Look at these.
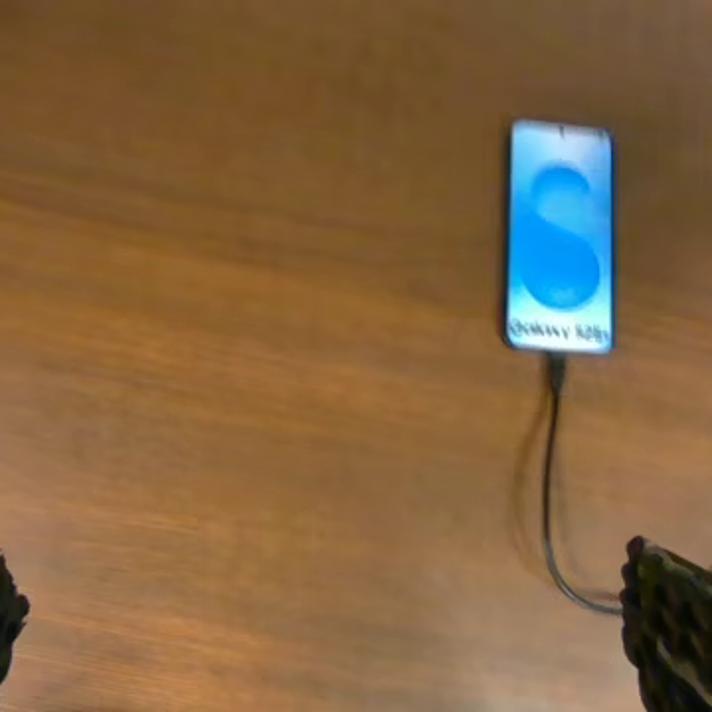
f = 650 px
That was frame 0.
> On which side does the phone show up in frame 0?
Right
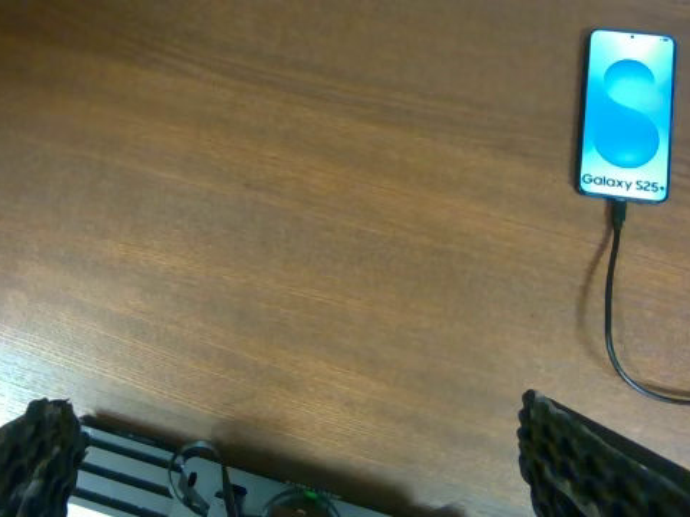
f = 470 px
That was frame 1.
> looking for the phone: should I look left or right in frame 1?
Right
